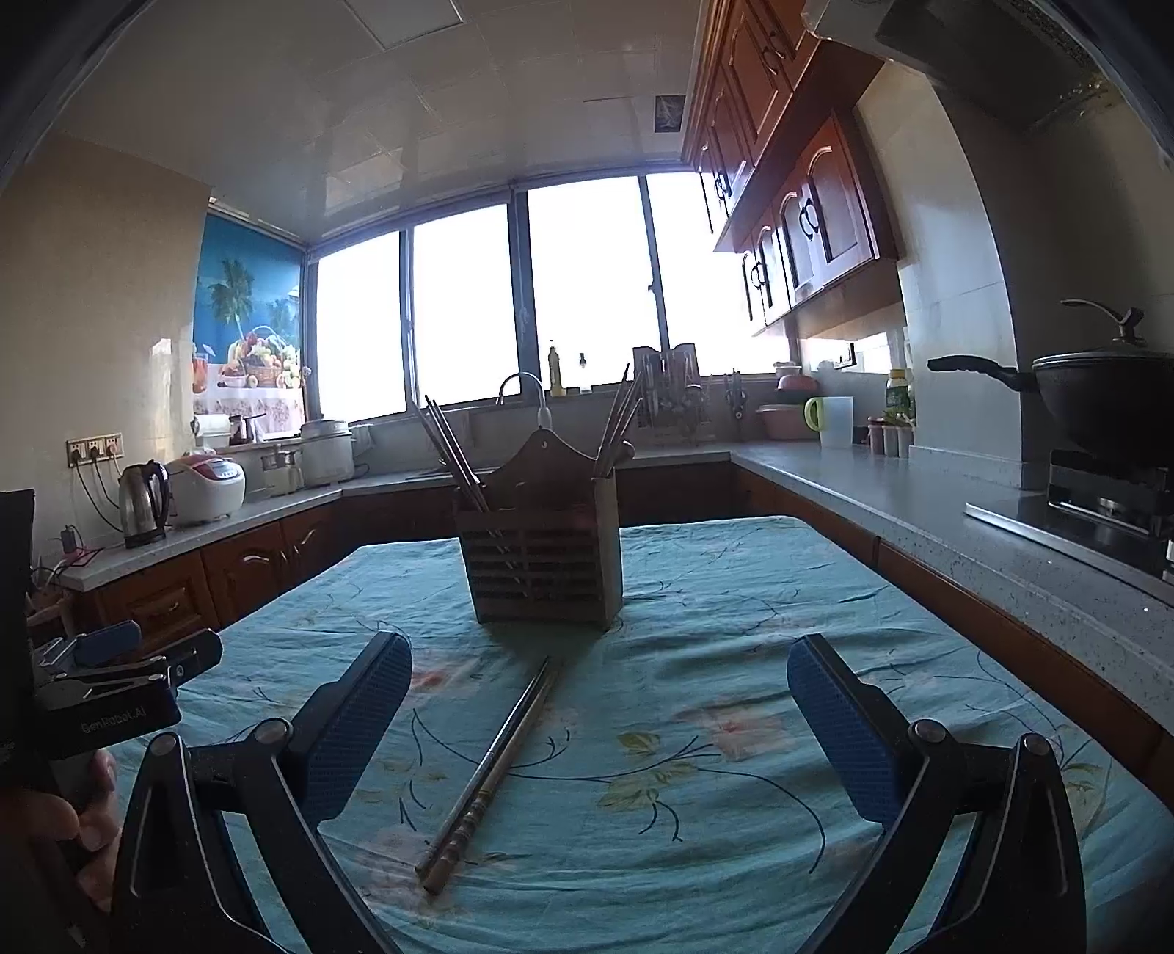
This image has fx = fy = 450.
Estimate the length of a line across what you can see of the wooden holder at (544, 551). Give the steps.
Actual span ≈ 18.7 cm
Opposite edges: (531, 435), (543, 619)
Span in pixels = √((543 - 531)² + (619 - 435)²) = 184 px
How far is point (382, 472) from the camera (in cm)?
206.7
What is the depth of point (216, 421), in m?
1.397
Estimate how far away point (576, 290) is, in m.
2.067
